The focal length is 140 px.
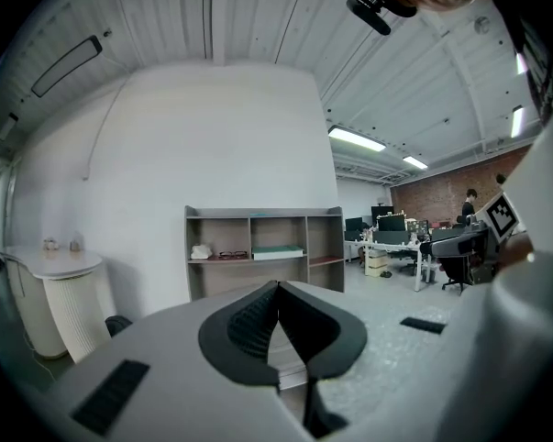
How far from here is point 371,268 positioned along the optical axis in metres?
2.555

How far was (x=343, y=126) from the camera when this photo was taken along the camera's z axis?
6.391ft

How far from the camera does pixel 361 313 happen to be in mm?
54

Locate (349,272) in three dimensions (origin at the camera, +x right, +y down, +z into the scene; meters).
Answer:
(1.717, 1.225, 2.944)

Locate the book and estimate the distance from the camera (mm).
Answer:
[279, 253], 640 mm

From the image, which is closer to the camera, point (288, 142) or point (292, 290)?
point (292, 290)

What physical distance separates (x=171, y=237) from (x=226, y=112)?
89.9 cm

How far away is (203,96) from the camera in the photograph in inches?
28.96

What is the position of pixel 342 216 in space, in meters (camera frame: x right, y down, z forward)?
(0.402, -0.023, 0.798)

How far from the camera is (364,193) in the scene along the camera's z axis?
160.04 inches

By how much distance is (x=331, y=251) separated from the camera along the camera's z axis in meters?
0.896

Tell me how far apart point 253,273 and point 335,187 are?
0.810 m

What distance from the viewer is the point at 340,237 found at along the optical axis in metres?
0.810

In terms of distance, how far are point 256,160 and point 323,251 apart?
73.6 cm

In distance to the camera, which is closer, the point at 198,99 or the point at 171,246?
the point at 171,246

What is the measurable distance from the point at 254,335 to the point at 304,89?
1594 millimetres

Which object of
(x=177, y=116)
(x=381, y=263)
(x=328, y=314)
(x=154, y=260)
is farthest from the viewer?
(x=381, y=263)

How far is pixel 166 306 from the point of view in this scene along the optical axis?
0.621 meters
